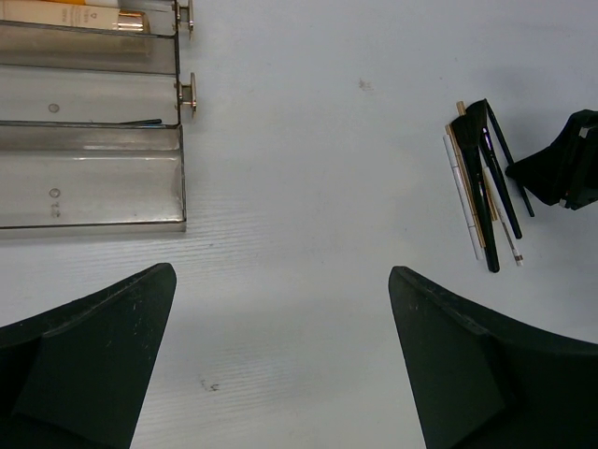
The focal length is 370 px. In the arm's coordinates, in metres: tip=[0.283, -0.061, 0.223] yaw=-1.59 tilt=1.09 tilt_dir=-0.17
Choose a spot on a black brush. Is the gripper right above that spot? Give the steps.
Black brush: at (465, 126)
Spot straight below the gripper: (227, 286)
Gap right in the picture: about 0.266 m
Gap up in the picture: about 0.189 m
Picture right, in the arm's axes = (cos(yaw), sin(yaw)) = (cos(-1.59), sin(-1.59)) = (-0.019, -1.000)
Picture up, in the arm's axes = (-sin(yaw), cos(yaw)) = (1.000, -0.019)
Move = gap right * picture right + gap up * picture up = 0.266 * (-0.019, -1.000) + 0.189 * (1.000, -0.019) = (0.184, -0.270) m
New position = tip + move = (0.283, -0.061) + (0.184, -0.270) = (0.467, -0.331) m
Length of the move = sqrt(0.184^2 + (-0.270)^2) = 0.327 m
Lined up (within 0.02 m)? 0.327 >= 0.02, so no
